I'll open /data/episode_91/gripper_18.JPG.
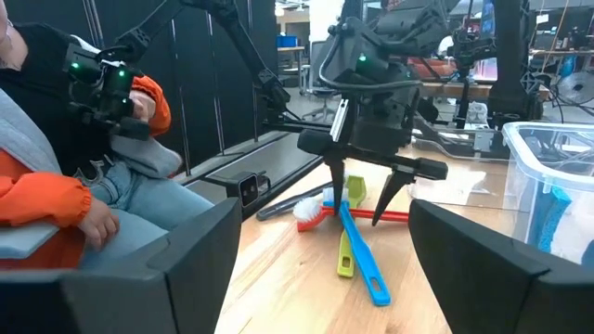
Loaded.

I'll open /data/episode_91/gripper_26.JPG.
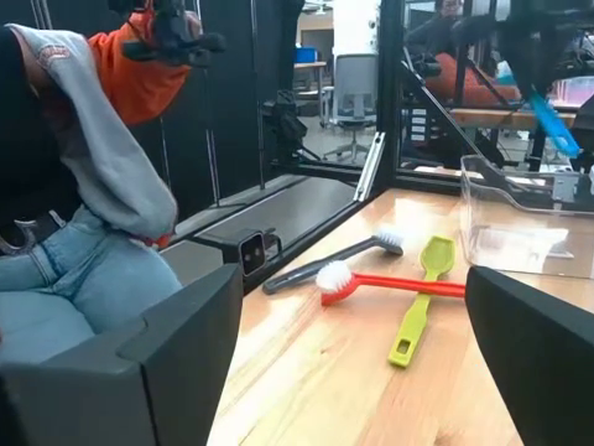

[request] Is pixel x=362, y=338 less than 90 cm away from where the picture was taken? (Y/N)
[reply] Y
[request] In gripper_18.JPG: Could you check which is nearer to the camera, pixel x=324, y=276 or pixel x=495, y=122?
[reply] The nearer one is pixel x=324, y=276.
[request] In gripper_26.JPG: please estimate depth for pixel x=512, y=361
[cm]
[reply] The depth is 8.2 cm.
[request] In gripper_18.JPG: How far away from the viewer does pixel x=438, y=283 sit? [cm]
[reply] About 8.7 cm.
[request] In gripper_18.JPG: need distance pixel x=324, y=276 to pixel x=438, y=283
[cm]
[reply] About 27.0 cm apart.
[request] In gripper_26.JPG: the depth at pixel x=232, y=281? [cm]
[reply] About 9.8 cm from the camera.
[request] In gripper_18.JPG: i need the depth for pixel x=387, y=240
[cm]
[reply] Approximately 40.1 cm.
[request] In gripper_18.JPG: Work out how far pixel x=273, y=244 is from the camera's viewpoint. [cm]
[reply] That's 40.2 cm.
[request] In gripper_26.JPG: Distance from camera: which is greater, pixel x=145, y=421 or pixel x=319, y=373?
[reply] Pixel x=319, y=373 lies farther out.
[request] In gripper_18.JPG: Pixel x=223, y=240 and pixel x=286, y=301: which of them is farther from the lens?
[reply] Pixel x=286, y=301 is deeper.
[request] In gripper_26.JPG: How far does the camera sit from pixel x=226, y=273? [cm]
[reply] Depth: 9.9 cm.
